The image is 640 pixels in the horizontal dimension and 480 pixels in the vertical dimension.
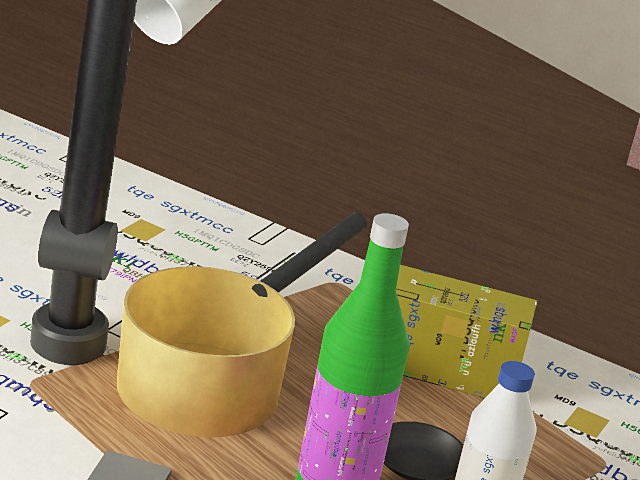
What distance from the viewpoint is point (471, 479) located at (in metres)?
1.368

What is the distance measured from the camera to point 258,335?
1.601m

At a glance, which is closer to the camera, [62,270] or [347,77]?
[62,270]

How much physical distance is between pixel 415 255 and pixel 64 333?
1.716 meters

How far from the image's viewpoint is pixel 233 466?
4.782 ft

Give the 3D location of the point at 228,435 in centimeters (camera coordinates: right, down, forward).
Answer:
(-8.9, 19.1, 149.9)

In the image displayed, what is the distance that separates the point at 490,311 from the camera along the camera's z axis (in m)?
1.607

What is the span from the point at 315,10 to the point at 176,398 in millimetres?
3074

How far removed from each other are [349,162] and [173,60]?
0.641 metres

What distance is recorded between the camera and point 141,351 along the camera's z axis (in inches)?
57.91

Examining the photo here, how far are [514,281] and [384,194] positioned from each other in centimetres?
41.3

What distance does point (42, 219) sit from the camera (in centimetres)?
182.3

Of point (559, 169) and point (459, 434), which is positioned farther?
point (559, 169)

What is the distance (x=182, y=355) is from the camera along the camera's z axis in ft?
4.745

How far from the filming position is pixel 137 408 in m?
1.501

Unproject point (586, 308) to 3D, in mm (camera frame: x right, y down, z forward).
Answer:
(541, 139, 3119)

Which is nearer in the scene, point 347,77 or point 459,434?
point 459,434

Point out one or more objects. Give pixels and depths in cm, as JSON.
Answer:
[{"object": "bowl", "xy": [422, 452], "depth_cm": 152.1}, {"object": "box", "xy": [461, 330], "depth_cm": 160.6}]
